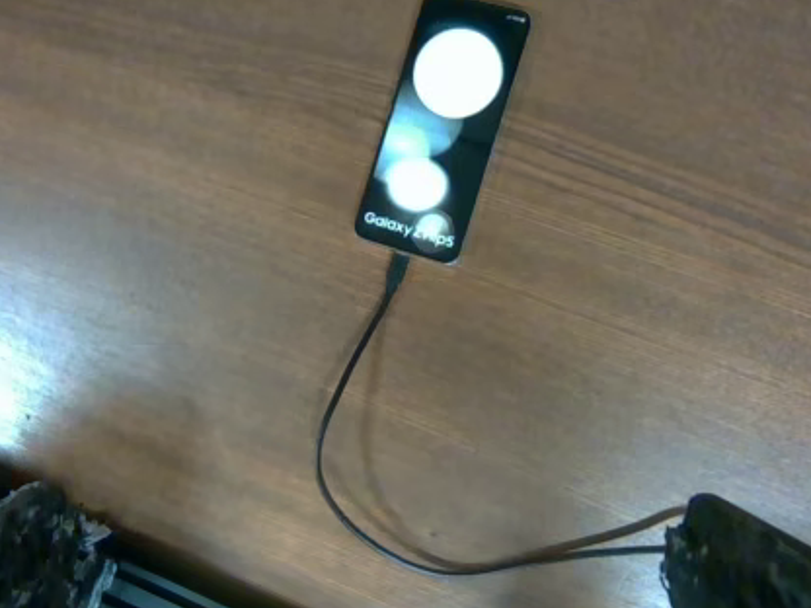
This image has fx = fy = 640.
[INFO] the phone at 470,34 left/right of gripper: Right
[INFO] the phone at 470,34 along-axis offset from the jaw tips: 0.364 m
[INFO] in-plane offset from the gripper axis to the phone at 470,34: 0.055 m to the right, 0.052 m up
